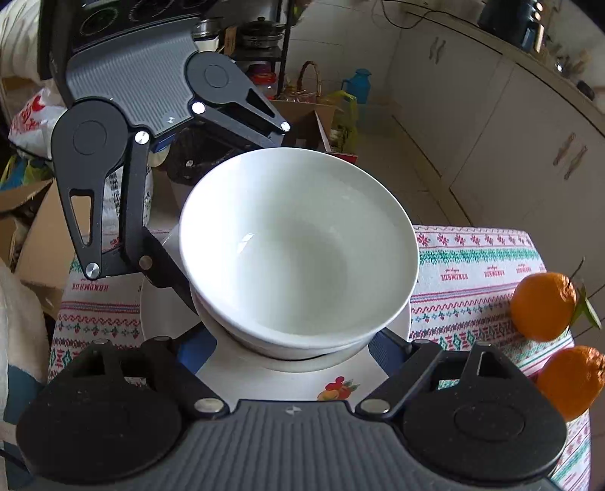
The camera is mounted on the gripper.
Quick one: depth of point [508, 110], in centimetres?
I'd estimate 68.3 centimetres.
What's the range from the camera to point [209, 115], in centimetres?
Roughly 14.3 centimetres.
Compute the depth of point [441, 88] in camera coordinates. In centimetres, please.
About 100.3 centimetres from the camera.
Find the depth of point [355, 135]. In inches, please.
Maybe 42.8 inches.
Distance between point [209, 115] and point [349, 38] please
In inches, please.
Looks like 62.3 inches.
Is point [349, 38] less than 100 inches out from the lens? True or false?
true
